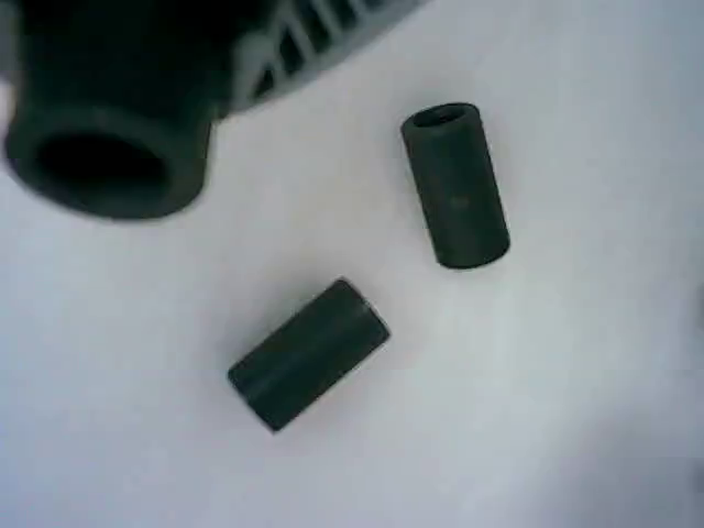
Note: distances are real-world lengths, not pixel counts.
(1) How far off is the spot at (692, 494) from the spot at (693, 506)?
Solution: 4 mm.
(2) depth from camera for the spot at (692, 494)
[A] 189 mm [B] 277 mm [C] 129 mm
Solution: A
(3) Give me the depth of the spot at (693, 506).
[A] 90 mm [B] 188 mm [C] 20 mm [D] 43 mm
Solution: B
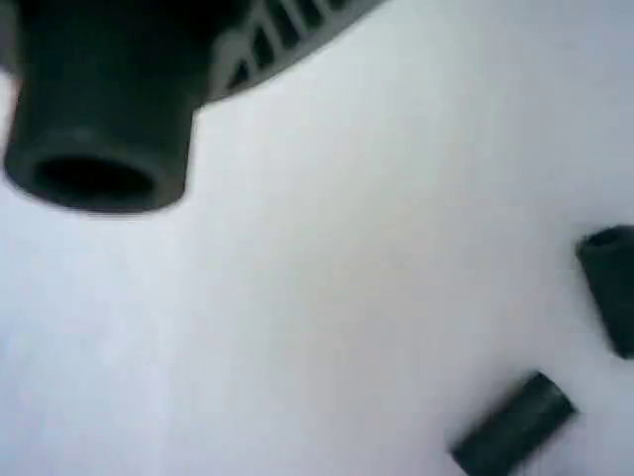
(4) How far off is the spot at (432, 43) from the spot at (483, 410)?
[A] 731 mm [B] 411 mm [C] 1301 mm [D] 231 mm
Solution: D
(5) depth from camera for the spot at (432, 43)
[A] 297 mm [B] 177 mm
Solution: A
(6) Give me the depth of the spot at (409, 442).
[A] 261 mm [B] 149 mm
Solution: A
